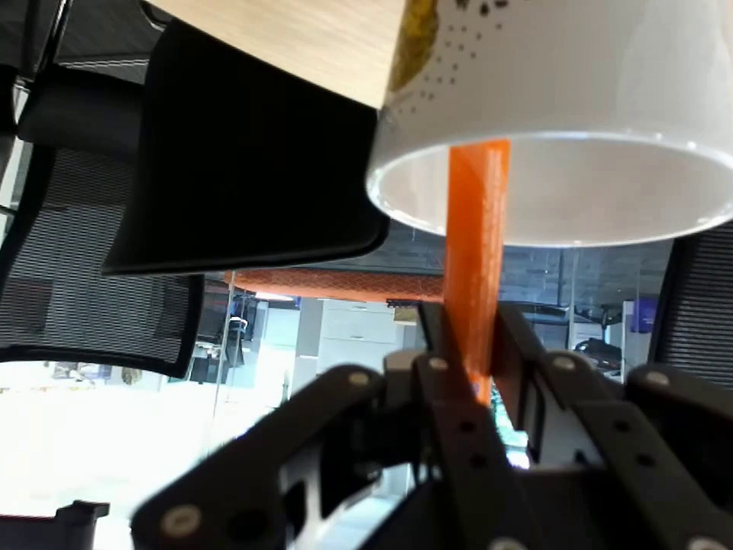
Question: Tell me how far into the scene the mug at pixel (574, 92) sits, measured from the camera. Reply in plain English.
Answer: About 105 mm.

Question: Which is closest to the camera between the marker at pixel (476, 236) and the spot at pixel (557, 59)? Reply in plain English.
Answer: Going with the spot at pixel (557, 59).

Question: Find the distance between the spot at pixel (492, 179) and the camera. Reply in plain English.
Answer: It's 141 mm away.

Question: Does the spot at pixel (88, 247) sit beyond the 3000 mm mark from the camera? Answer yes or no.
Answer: No.

